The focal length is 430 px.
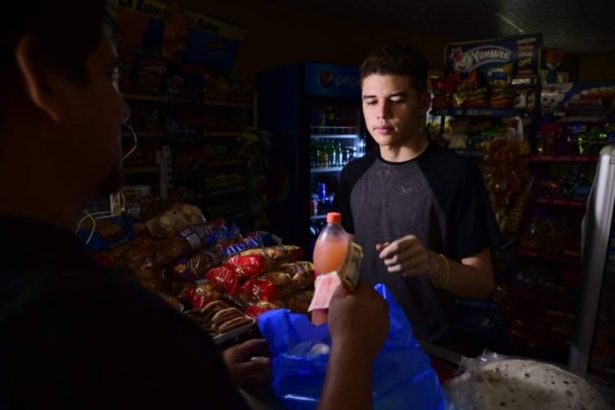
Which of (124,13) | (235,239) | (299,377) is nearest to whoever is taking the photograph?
(299,377)

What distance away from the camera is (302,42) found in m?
6.40

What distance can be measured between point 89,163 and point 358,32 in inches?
288

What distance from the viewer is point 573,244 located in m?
3.71

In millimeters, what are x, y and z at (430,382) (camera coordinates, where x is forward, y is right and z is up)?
(1054, 304, -439)

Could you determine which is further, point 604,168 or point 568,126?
point 568,126

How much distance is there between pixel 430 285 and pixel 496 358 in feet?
2.08

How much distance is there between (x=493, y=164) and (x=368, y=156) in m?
2.28

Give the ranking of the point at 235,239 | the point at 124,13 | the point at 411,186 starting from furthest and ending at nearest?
the point at 124,13 > the point at 235,239 > the point at 411,186

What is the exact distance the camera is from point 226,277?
1924 mm

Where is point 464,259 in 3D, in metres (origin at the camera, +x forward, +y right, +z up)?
(1.75, 0.64, -0.22)

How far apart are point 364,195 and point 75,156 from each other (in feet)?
5.29

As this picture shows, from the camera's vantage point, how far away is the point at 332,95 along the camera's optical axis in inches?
190

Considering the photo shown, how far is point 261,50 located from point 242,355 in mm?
5355

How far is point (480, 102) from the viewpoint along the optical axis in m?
4.13

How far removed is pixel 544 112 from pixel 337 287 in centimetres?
404

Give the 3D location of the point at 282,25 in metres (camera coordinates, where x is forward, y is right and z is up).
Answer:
(6.10, -0.36, 2.58)

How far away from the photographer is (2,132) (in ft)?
1.68

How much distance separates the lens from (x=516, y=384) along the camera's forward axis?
3.40ft

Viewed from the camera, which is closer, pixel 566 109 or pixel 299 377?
pixel 299 377

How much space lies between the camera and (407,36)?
8148 millimetres

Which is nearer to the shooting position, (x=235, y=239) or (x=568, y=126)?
(x=235, y=239)

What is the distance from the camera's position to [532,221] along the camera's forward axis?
3.98m
